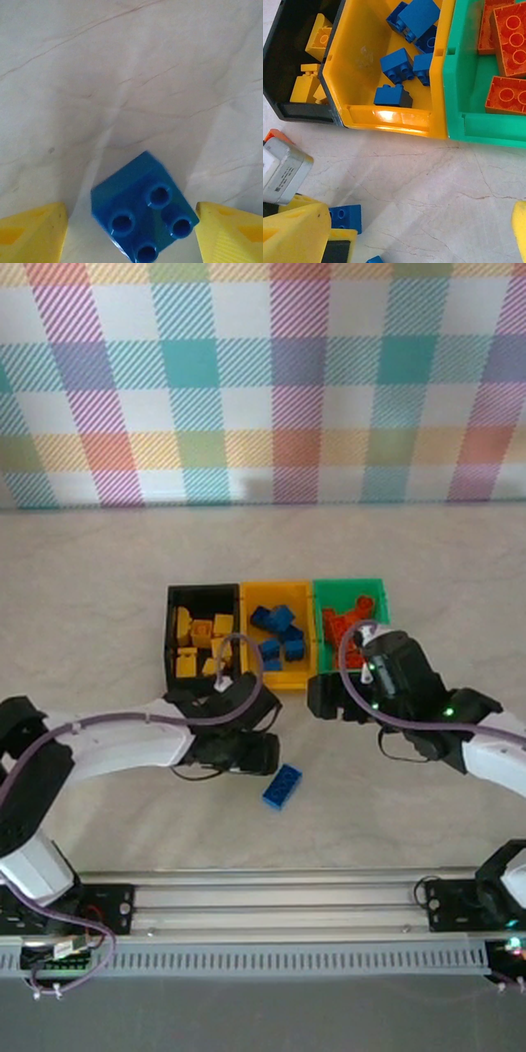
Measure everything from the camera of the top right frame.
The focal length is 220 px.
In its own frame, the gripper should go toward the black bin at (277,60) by 18.1 cm left and 3.5 cm up.
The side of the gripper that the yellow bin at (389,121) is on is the left.
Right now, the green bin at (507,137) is 11.1 cm from the gripper tips.
